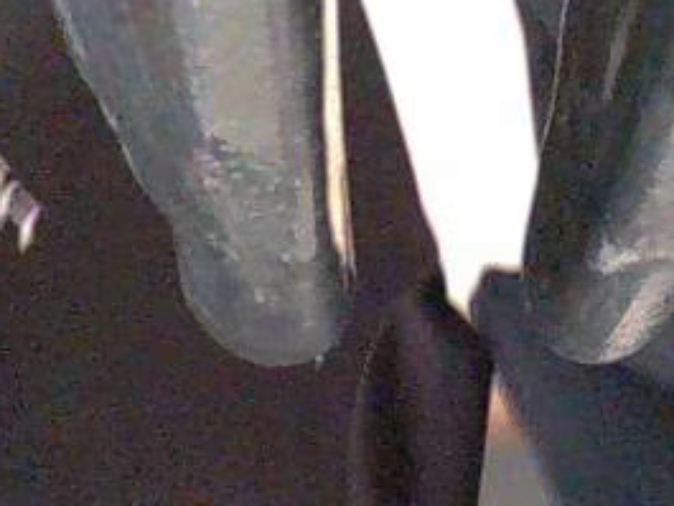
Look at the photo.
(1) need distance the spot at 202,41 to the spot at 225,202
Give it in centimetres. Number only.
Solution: 1.3
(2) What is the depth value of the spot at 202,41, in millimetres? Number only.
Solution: 59
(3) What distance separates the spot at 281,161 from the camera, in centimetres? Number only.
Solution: 6.6
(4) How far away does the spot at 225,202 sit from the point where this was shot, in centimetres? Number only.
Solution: 6.9
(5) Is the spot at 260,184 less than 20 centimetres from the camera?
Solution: yep
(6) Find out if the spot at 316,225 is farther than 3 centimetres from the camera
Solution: yep
